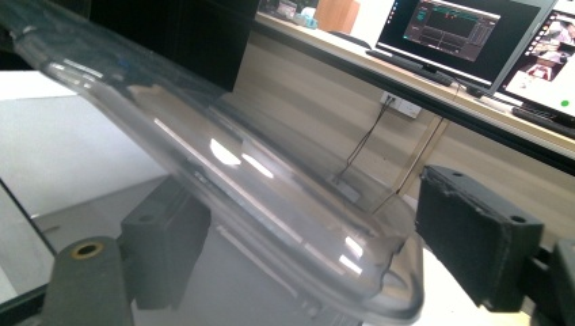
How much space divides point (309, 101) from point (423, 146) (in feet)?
1.911

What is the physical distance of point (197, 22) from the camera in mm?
1297

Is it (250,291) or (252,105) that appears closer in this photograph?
(250,291)

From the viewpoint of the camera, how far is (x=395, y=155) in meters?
1.365

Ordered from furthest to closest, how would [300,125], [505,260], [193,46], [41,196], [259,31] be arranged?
[300,125] → [193,46] → [259,31] → [41,196] → [505,260]

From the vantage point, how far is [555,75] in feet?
4.013

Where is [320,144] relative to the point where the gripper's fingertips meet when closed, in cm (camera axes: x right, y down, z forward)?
(16.8, -9.9, 143.7)

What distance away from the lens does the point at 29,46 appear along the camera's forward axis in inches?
4.76

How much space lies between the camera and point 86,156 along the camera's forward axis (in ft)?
0.766

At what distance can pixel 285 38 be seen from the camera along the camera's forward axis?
111.9cm

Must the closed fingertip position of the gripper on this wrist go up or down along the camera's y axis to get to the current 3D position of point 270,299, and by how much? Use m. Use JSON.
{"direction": "down", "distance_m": 0.100}

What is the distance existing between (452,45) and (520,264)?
1.651 metres

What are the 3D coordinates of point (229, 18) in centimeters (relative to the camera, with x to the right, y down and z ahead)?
(-23.6, -59.4, 121.2)

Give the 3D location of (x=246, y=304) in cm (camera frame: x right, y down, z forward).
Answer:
(-3.0, 10.6, 21.9)

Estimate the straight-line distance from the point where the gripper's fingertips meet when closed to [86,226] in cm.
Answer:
21.4

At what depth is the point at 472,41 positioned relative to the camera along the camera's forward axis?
4.481 feet

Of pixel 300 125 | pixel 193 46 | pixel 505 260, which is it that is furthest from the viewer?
pixel 300 125

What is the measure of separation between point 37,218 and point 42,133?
0.075 meters

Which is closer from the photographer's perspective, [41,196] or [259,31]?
[41,196]

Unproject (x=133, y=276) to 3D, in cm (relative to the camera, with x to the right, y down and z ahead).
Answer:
(-3.2, 2.4, 6.1)

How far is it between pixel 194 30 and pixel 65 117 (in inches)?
50.07

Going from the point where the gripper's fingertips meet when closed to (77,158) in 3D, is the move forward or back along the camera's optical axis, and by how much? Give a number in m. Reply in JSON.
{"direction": "forward", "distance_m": 0.116}

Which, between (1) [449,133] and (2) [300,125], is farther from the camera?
(2) [300,125]

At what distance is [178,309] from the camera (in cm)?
20.1

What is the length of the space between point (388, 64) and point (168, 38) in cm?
103.9

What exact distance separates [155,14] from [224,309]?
139.8cm

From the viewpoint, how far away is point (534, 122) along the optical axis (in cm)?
118.2
